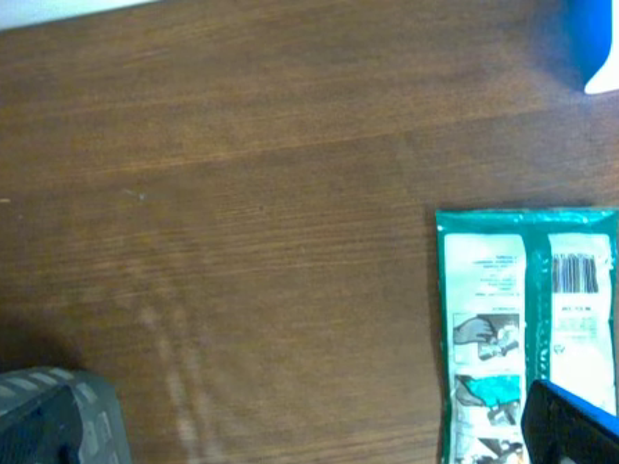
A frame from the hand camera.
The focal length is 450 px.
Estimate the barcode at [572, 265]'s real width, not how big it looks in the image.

Measured across, the barcode at [572, 265] comes to 33 mm.

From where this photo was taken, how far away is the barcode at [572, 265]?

From where the picture was taken, the barcode at [572, 265] is about 346 mm away.

